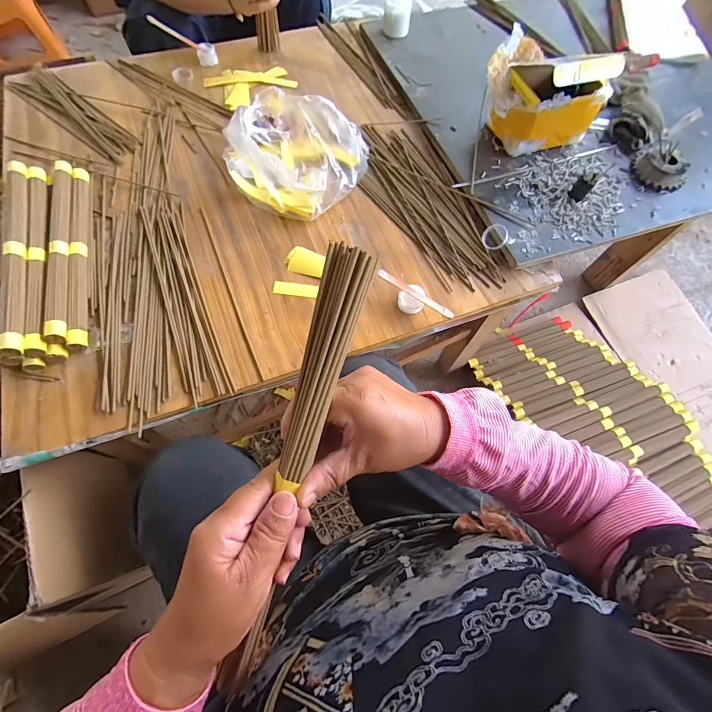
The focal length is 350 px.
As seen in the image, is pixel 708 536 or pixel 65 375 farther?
pixel 65 375

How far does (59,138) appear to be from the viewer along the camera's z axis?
0.61 metres

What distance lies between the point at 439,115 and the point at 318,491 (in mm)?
710

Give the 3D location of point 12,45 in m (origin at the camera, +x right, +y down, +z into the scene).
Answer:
(-1.345, -1.216, 1.374)

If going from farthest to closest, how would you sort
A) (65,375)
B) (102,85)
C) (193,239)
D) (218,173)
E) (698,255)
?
(698,255), (102,85), (218,173), (193,239), (65,375)

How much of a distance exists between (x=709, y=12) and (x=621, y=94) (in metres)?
1.17

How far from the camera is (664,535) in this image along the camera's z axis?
239 mm

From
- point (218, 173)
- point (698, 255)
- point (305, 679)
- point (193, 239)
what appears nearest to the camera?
point (305, 679)

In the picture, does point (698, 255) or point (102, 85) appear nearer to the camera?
point (102, 85)

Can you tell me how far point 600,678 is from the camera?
155mm

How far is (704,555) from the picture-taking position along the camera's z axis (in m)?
0.22

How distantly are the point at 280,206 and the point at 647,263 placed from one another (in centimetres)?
117.2

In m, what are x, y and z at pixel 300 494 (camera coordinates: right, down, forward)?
(-0.036, 0.089, 0.225)

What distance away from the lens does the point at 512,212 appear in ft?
1.84

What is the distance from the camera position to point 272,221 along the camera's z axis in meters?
0.56

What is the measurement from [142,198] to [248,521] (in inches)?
22.23

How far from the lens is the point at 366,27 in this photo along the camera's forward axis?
0.77m

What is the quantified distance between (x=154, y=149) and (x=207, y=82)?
21.0 centimetres

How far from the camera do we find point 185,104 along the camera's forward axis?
0.66 meters

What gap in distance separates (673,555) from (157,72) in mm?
1022

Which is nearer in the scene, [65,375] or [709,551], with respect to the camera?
[709,551]

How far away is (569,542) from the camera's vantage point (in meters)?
0.29

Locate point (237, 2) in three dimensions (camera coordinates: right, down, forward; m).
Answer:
(-0.230, -0.685, 0.680)
